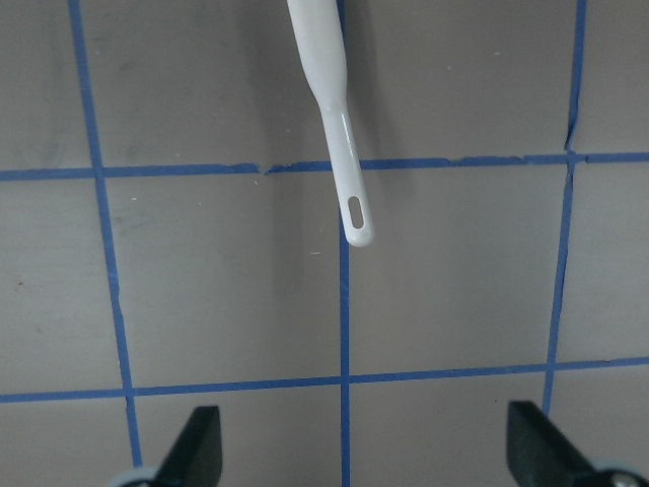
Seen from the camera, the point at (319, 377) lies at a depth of 0.529 metres.
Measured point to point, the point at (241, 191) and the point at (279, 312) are 0.137 metres apart.
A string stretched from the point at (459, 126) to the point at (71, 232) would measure 0.405 metres.
